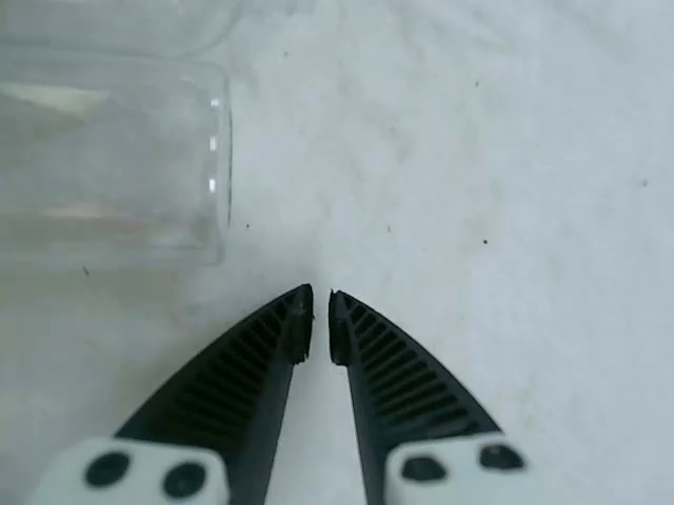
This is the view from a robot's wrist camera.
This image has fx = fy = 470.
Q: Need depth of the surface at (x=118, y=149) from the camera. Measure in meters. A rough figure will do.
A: Approximately 0.12 meters.
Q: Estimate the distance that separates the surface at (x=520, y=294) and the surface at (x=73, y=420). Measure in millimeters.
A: Approximately 128 millimeters.
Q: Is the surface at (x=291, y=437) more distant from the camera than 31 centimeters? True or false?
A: False.
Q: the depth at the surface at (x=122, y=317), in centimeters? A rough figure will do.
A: Approximately 13 centimeters.
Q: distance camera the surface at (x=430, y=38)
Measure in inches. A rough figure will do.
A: Approximately 5 inches.
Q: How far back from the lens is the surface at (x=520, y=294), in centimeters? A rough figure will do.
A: Approximately 14 centimeters.
